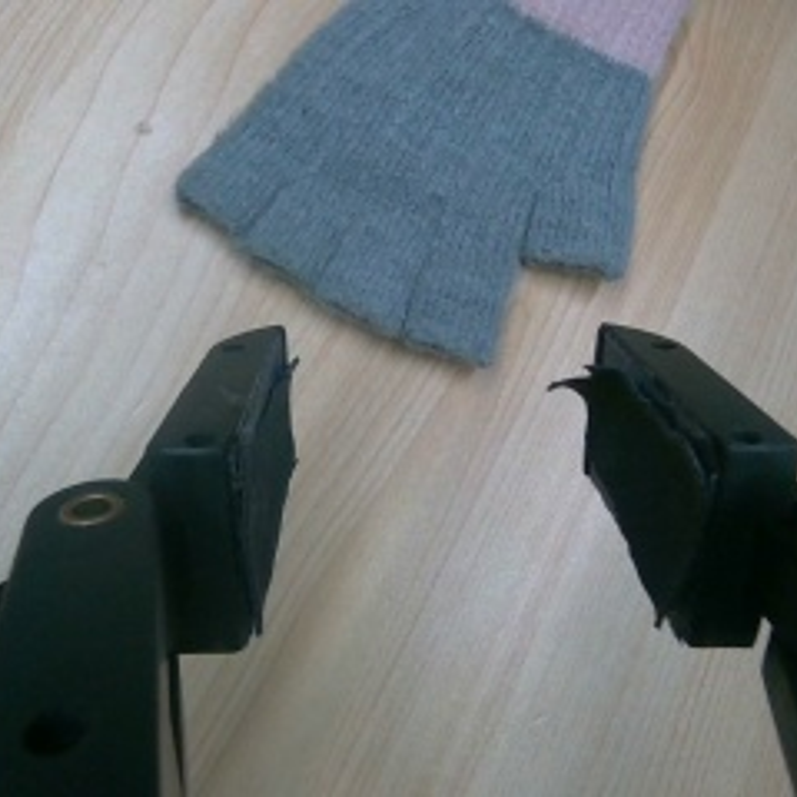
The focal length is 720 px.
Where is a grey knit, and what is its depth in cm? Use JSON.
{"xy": [423, 164], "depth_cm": 20.2}
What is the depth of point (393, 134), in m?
0.203
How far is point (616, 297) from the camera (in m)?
0.203
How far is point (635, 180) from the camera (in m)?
0.214
